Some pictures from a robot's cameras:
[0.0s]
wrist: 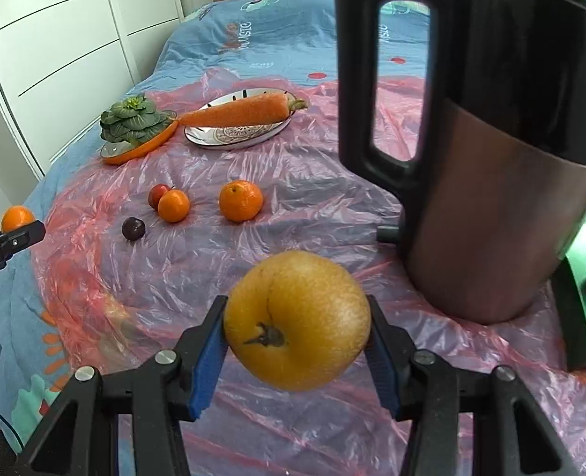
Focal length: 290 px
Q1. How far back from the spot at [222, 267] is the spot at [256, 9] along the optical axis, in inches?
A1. 25.5 inches

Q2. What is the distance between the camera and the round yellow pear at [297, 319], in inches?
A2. 3.3 inches

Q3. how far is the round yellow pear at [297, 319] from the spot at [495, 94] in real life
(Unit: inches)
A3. 5.0 inches

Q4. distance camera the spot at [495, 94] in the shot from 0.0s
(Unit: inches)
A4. 3.8 inches

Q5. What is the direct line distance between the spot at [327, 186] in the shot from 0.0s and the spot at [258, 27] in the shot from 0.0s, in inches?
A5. 38.3 inches

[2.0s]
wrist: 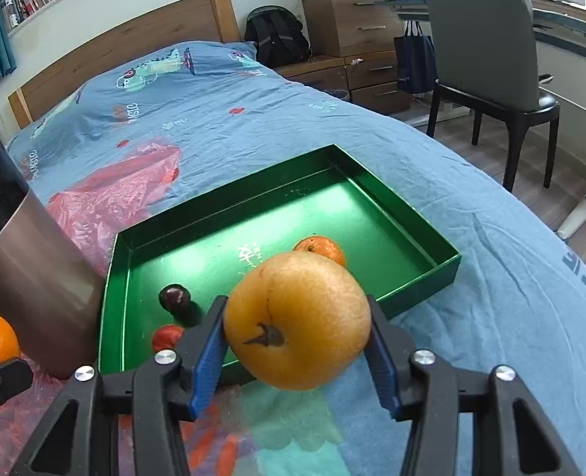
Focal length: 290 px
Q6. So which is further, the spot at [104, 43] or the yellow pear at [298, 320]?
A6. the spot at [104, 43]

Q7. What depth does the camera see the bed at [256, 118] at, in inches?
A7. 22.7 inches

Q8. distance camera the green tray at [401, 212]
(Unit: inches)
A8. 9.8 inches

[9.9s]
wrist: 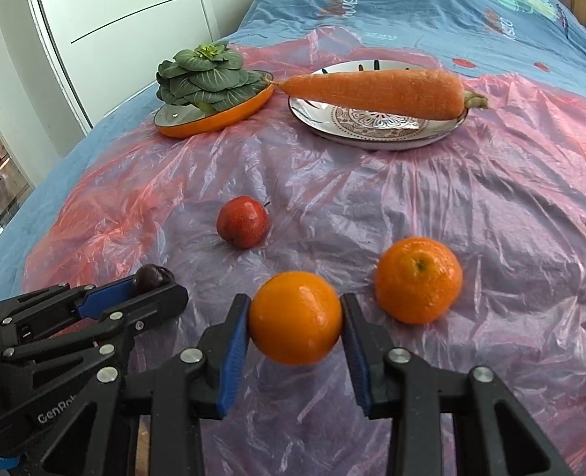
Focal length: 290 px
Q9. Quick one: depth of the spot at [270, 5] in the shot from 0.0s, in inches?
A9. 35.0 inches

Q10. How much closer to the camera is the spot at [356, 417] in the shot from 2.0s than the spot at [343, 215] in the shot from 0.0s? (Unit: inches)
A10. 4.6 inches

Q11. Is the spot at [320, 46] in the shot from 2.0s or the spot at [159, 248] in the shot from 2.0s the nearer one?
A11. the spot at [159, 248] in the shot from 2.0s

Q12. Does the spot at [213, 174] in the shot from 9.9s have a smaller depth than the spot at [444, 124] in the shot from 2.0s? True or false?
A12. true

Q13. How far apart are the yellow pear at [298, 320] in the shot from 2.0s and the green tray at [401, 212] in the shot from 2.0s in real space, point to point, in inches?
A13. 7.8 inches

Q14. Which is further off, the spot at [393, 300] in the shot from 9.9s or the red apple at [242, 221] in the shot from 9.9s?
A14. the red apple at [242, 221] in the shot from 9.9s

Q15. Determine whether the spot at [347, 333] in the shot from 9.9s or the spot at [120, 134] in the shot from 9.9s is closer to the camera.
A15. the spot at [347, 333] in the shot from 9.9s

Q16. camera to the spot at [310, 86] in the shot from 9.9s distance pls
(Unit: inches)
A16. 10.2 inches

